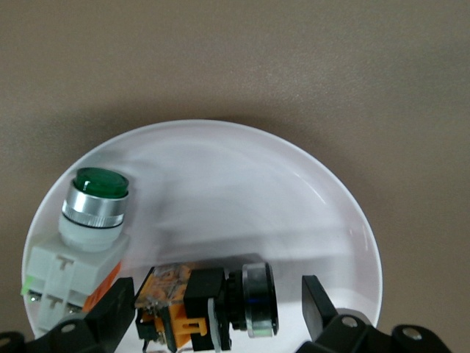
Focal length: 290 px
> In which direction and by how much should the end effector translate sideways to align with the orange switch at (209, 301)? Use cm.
0.2 left
